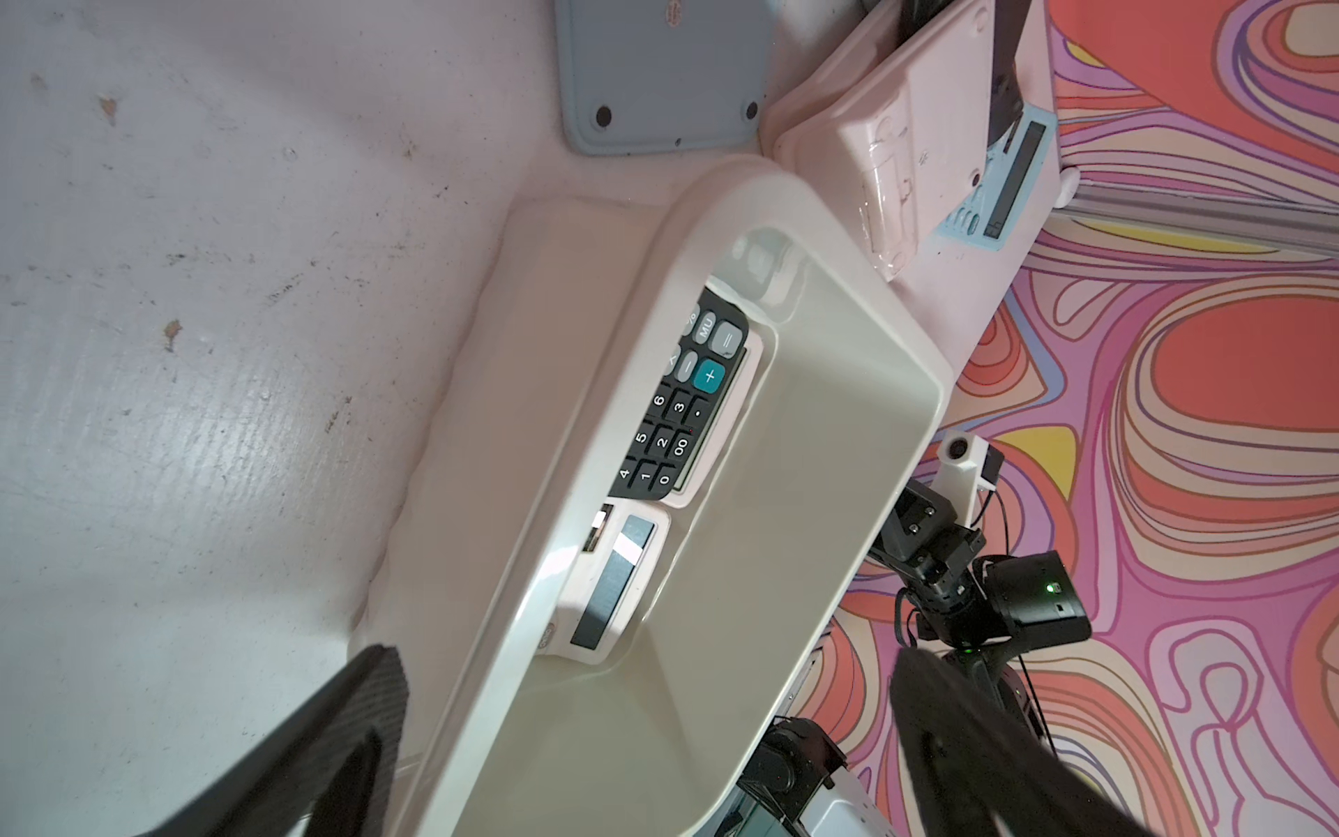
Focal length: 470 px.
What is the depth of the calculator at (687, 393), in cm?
25.6
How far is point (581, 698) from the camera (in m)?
0.302
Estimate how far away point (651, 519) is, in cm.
30.0
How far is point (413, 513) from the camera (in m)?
0.213
